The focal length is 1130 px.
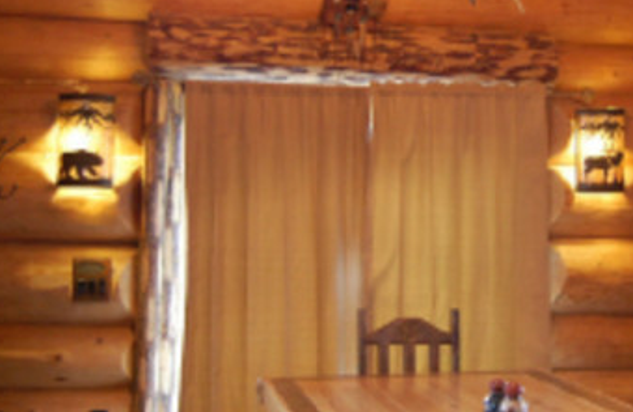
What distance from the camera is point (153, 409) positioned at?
18.9 feet

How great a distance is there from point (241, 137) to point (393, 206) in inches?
34.3

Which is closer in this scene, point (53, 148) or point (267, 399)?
point (267, 399)

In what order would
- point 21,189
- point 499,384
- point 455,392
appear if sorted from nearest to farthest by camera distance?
point 499,384, point 455,392, point 21,189

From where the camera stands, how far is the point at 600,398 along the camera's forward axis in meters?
4.23

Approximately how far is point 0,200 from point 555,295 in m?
2.87

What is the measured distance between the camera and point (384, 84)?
591 centimetres

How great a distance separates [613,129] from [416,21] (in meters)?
1.20

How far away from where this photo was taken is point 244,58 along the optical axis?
5.56 m

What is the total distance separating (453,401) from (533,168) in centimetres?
221

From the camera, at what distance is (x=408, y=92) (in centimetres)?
594

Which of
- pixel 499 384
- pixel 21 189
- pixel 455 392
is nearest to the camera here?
pixel 499 384

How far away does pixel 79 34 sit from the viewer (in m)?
5.71

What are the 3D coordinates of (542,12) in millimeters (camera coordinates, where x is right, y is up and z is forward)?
(1196, 1030, 5867)

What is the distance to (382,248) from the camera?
19.6 feet

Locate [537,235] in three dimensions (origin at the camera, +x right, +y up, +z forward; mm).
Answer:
(1198, -164, 6044)

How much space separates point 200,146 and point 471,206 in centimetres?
146

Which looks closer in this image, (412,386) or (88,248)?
(412,386)

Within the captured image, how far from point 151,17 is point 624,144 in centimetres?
259

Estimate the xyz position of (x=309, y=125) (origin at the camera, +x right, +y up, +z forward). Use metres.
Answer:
(-0.03, 0.42, 5.90)

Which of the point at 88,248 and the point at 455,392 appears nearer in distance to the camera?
the point at 455,392

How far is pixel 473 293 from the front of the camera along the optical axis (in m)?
6.06

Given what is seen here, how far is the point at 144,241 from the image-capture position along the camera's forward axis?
575cm
